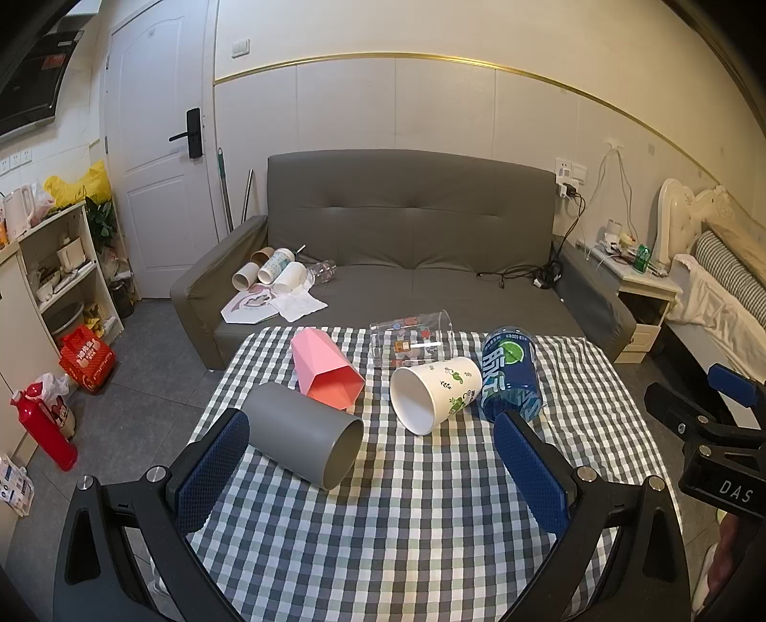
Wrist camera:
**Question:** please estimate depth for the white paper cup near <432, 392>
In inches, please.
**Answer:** ~10.2 inches.

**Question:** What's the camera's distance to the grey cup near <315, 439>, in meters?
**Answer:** ~0.214 meters.

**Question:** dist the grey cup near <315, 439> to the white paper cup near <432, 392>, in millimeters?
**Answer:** ~111 millimeters.

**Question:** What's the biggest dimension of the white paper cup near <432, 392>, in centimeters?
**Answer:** ~9.8 centimeters.

